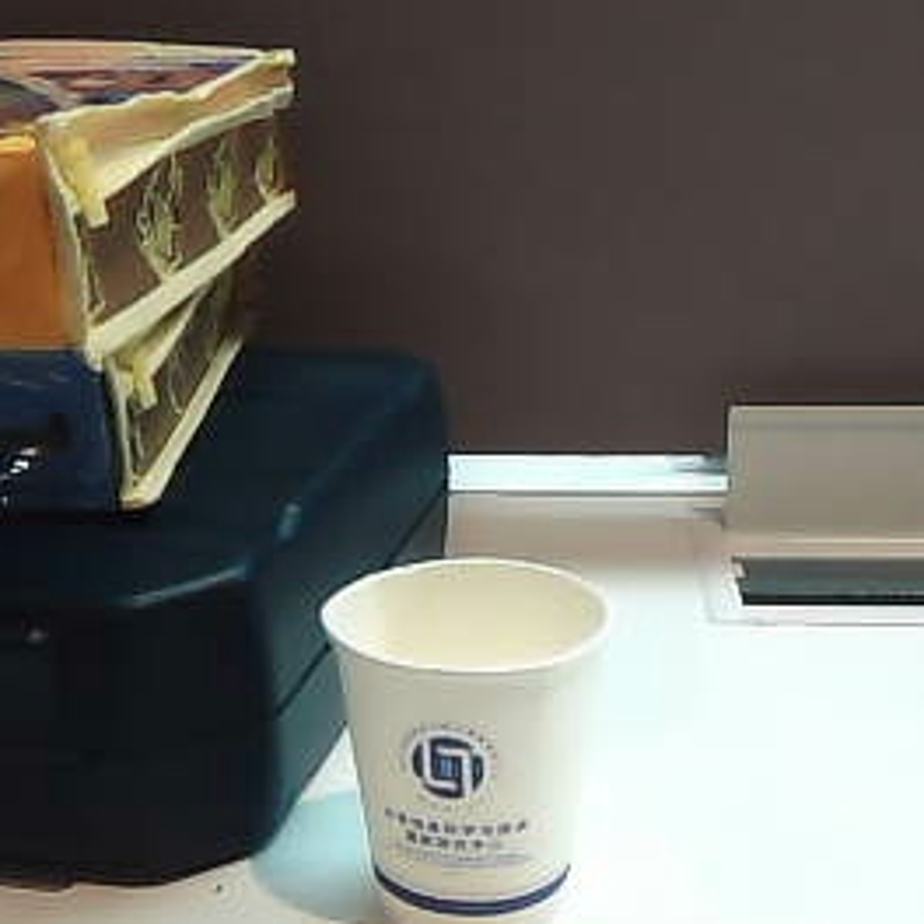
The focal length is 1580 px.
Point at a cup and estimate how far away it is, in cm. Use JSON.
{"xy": [446, 621], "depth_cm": 43.4}
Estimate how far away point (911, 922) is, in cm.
42.7
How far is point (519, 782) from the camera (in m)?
0.39
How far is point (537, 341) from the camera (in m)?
0.71
